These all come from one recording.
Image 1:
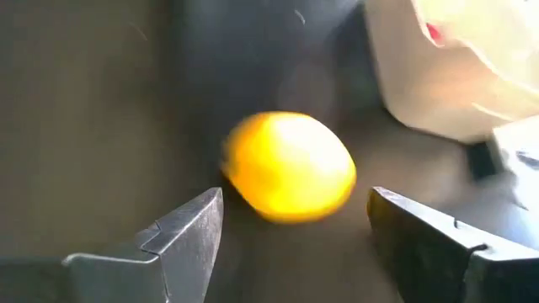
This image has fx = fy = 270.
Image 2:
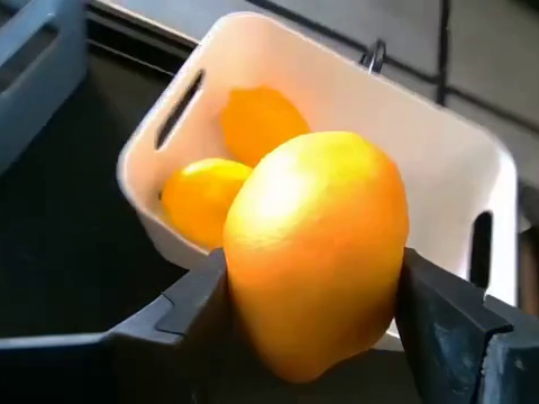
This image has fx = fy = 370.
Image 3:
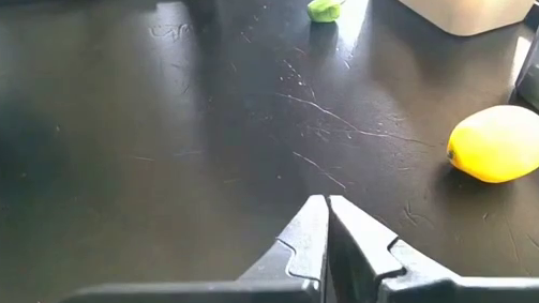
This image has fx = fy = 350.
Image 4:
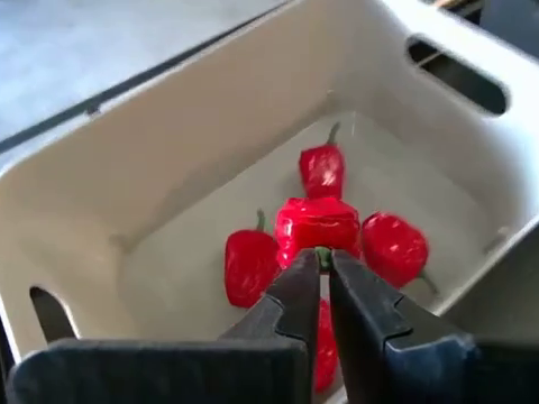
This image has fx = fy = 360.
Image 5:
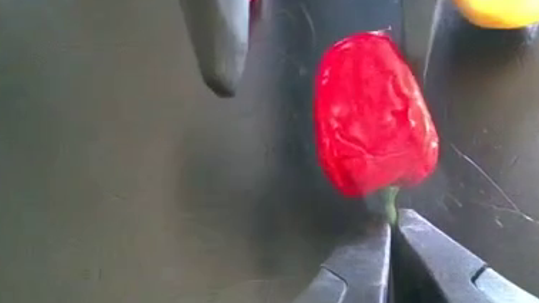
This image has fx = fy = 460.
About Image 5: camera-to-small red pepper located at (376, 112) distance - 10.1 centimetres.
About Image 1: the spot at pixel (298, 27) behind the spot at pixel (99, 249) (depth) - 11.9 centimetres.
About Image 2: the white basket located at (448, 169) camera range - 23.5 centimetres.
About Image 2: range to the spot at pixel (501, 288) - 18.4 centimetres.
